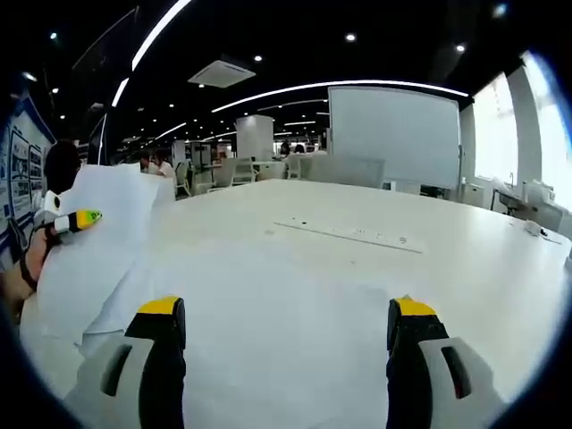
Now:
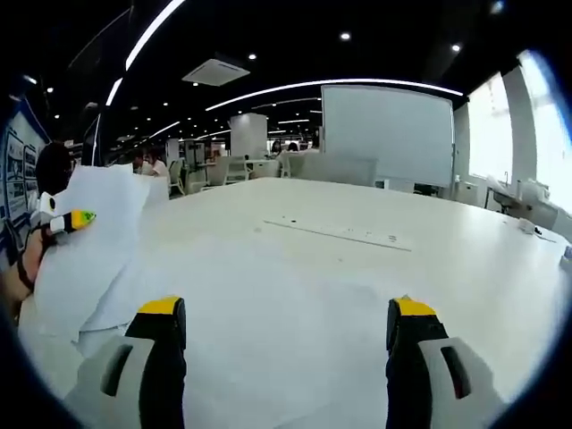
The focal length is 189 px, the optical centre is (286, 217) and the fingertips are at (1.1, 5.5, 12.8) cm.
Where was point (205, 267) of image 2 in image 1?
[213, 269]
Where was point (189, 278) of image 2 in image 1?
[197, 279]
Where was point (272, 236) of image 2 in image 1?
[280, 238]
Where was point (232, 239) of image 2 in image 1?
[242, 241]
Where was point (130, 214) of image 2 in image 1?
[138, 214]
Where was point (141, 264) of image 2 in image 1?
[148, 264]
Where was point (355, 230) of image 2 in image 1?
[366, 231]
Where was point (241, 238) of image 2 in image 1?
[249, 239]
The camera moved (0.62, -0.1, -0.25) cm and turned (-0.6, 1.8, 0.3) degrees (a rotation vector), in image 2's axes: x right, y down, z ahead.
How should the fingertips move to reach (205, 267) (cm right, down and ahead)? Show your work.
In image 1: (213, 269)
Lens distortion: small
With the camera's turn undone = (213, 269) rotated by (0.6, -1.8, -0.3) degrees = (207, 268)
Disparity in x = 207 - 205 = 2 px, too small to triangulate
Estimated depth ≈ 23.4 cm
Right of the camera ≈ -11.0 cm
Down from the camera ≈ 6.8 cm
Offset = (right, down, depth) - fingertips = (-11.0, 6.8, 23.4) - (1.1, 5.5, 12.8) = (-12.1, 1.3, 10.6) cm
Between the fingers? no
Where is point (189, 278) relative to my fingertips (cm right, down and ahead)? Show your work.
In image 1: (197, 279)
Lens distortion: too large to triangulate
Estimated depth ≈ 20.9 cm
Right of the camera ≈ -12.3 cm
Down from the camera ≈ 7.7 cm
Offset = (right, down, depth) - fingertips = (-12.3, 7.7, 20.9) - (1.1, 5.5, 12.8) = (-13.4, 2.2, 8.1) cm
Between the fingers? no
